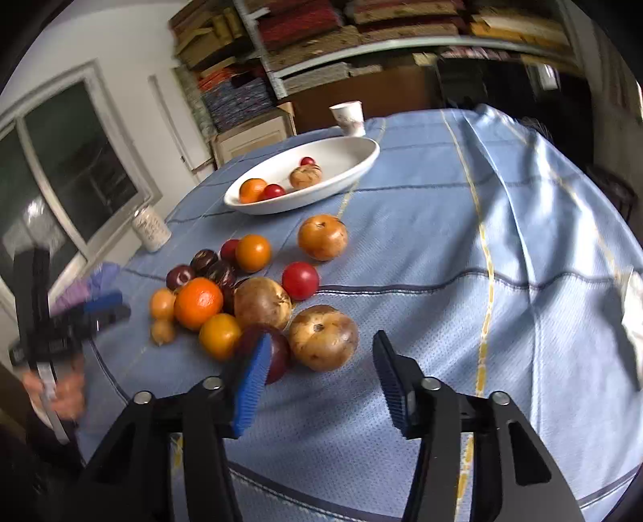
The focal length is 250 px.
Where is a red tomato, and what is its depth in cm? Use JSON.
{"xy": [300, 280], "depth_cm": 19.3}
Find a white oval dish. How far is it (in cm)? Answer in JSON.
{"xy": [345, 158], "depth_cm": 40.6}
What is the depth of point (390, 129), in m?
0.503
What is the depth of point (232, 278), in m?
0.241
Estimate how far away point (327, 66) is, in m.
1.047
